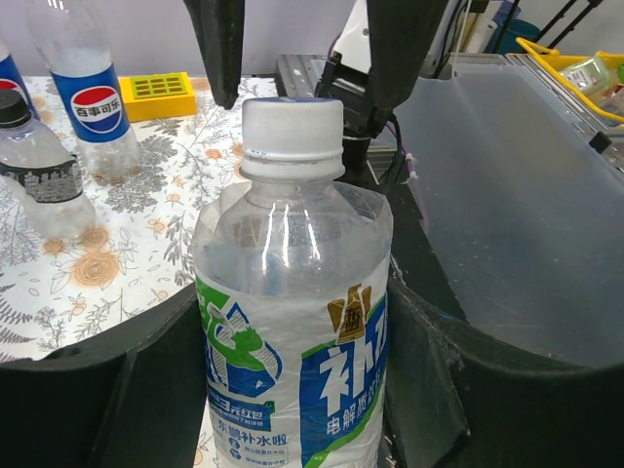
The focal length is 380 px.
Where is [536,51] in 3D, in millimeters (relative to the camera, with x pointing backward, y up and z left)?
(-889, 439, -547)

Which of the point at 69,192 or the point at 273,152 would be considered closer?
the point at 273,152

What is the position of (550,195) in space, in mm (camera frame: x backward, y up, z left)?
(-555, 62, -361)

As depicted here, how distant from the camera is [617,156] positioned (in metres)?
0.631

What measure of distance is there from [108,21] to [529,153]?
27.50 inches

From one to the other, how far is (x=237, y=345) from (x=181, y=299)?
0.075ft

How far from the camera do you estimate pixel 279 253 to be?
0.331ft

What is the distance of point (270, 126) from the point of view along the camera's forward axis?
3.98 inches

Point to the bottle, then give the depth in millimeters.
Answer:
(293, 323), 101 millimeters

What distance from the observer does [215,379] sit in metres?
0.116

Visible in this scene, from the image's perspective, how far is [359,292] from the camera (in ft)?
0.344

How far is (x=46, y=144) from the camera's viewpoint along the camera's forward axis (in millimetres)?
326

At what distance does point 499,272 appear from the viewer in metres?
0.453

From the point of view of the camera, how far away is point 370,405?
0.122 m

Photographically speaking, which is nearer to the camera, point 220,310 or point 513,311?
point 220,310

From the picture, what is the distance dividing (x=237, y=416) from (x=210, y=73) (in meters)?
0.101

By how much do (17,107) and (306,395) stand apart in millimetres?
330

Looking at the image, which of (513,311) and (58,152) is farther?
(513,311)

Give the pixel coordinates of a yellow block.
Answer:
[163, 95]
